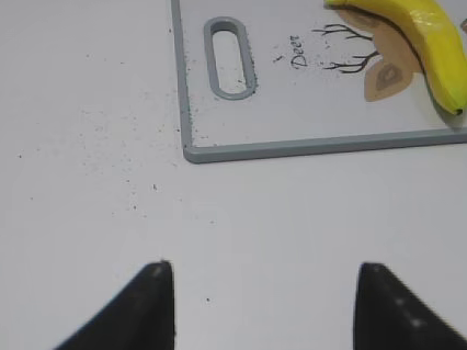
Input: Q: in the end effector's frame, how should the end effector translate to align with the banana at (399, 2)? Answer in a sentence.
Output: To line the gripper up with the banana at (399, 2), it should move 12.6 centimetres to the right and 3.5 centimetres up.
Input: How far does the cutting board at (323, 81) sit from the gripper fingertips? Answer in a sentence.
Output: The gap between the jaw tips and the cutting board at (323, 81) is about 37.1 centimetres.
Input: Please estimate how far the banana at (399, 2) lies ahead of the gripper tips along its pointing axis. Answer in a sentence.
Output: The axial distance from the jaws to the banana at (399, 2) is 40.5 centimetres.
